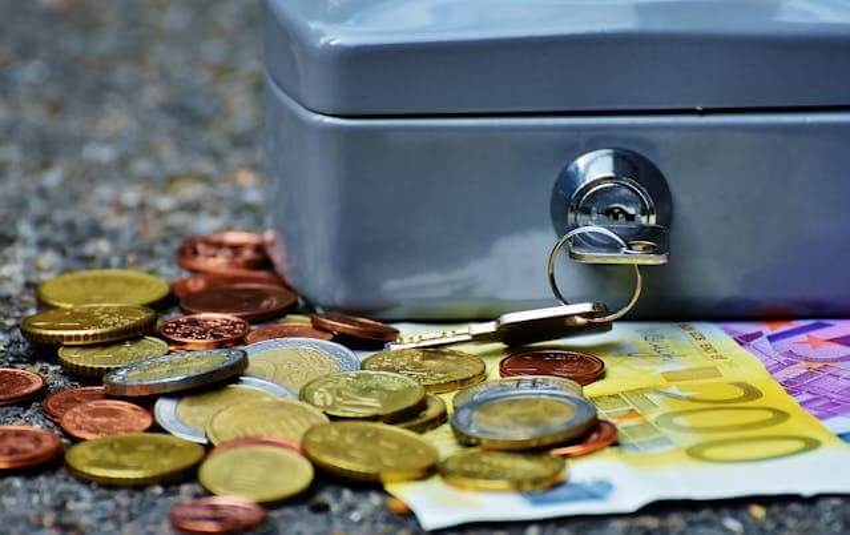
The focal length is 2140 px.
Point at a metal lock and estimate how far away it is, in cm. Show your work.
Position in the image: (613, 208)
Edges: (564, 169), (669, 252)
Size in pixels = √((669 − 564)² + (252 − 169)²) = 134 px
Real size ≈ 2.5 cm
Distance from the camera = focal length × real size / size in pixels = 2140 × 2.5 / 134 = 39.9 cm
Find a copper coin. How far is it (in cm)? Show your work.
Position in the image: (241, 301)
Edges: (180, 301), (297, 301)
Size in pixels = 297 − 180 = 117 px
Real size ≈ 2.4 cm
Distance from the camera = focal length × real size / size in pixels = 2140 × 2.4 / 117 = 43.9 cm
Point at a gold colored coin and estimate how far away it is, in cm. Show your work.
Position in the image: (133, 458)
Edges: (65, 461), (202, 455)
Size in pixels = √((202 − 65)² + (461 − 455)²) = 137 px
Real size ≈ 2.3 cm
Distance from the camera = focal length × real size / size in pixels = 2140 × 2.3 / 137 = 35.9 cm
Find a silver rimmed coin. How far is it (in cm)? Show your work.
Position in the image: (523, 421)
Edges: (451, 426), (595, 414)
Size in pixels = √((595 − 451)² + (426 − 414)²) = 144 px
Real size ≈ 2.4 cm
Distance from the camera = focal length × real size / size in pixels = 2140 × 2.4 / 144 = 35.7 cm
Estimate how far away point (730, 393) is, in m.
0.384
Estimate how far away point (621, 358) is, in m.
0.401
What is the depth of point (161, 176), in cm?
54.8
